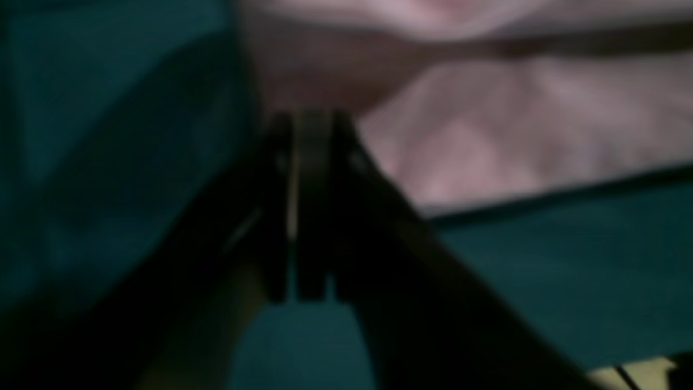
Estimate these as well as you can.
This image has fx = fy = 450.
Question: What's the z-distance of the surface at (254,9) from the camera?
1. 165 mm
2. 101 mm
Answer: 1. 165 mm

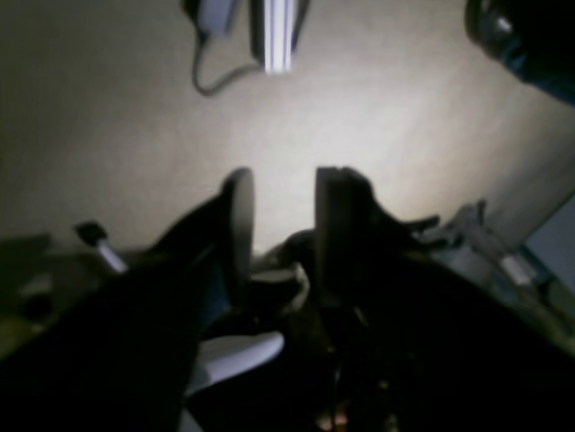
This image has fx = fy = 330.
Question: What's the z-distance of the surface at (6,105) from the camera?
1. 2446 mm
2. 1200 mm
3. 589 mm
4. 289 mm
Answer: 3. 589 mm

